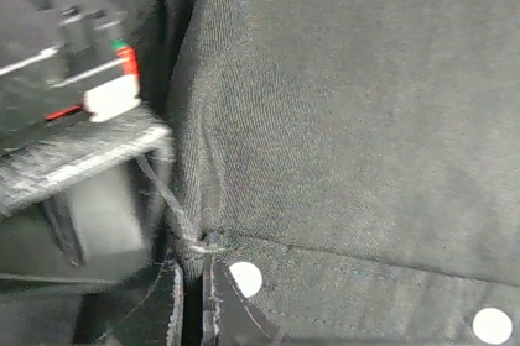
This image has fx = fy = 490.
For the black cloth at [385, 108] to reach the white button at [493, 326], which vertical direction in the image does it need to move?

Down

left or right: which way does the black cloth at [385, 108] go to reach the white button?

Right

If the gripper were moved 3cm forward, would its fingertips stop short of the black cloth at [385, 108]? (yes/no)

Yes

